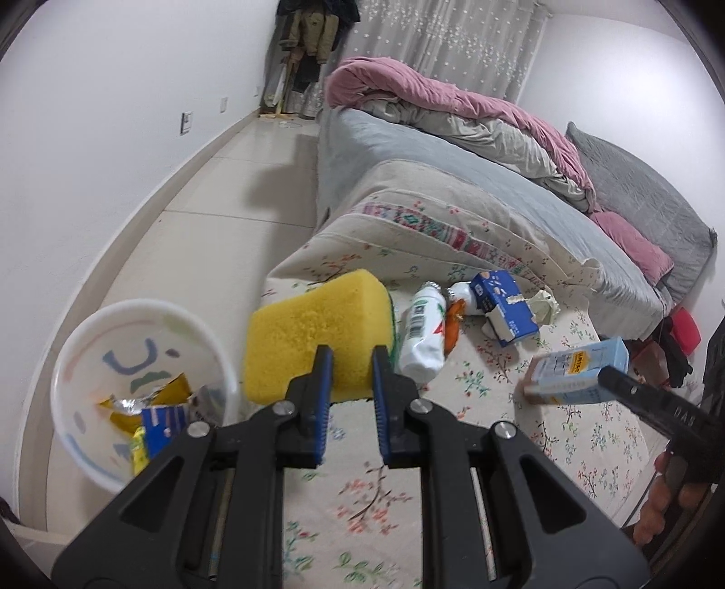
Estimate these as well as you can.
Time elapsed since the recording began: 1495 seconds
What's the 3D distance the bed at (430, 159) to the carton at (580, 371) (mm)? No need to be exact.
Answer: 311 mm
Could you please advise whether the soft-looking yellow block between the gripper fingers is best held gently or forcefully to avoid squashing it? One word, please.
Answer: Gently
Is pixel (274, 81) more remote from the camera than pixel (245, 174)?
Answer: yep
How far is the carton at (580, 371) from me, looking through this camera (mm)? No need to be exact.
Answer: 186 mm
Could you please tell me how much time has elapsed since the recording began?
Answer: 1495 seconds
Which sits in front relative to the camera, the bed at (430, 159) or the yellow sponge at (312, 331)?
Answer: the yellow sponge
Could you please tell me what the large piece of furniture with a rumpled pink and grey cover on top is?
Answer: It is a bed.
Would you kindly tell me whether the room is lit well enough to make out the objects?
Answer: Yes, it is well lit.
